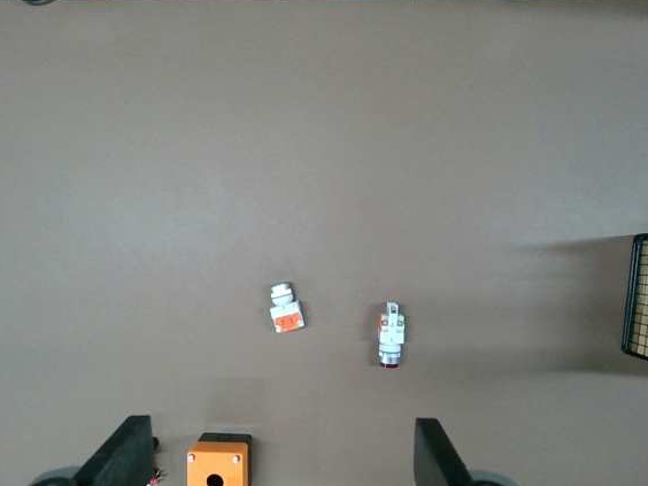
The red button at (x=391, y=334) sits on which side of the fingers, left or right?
right

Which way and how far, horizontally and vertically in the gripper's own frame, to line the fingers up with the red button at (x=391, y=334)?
11.0 cm right; 4.8 cm down

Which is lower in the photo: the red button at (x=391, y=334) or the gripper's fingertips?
The gripper's fingertips

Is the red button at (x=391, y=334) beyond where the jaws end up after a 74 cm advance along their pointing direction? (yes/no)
No

